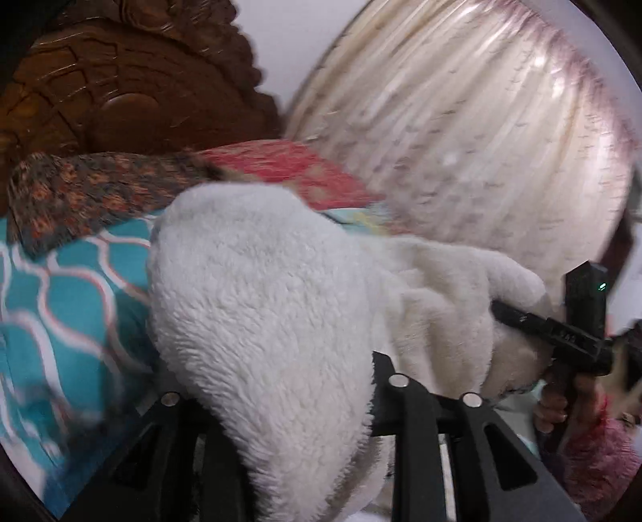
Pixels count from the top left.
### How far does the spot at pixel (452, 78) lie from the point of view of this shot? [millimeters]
I'd say 807 millimeters.

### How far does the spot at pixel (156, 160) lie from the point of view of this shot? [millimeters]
I'd say 397 millimeters.

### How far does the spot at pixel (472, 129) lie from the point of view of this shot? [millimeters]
I'd say 896 millimeters.

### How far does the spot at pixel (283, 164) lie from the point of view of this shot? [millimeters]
I'd say 558 millimeters.

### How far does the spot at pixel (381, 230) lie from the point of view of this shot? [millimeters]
I'd say 675 millimeters.

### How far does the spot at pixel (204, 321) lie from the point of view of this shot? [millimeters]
I'd say 61 millimeters.

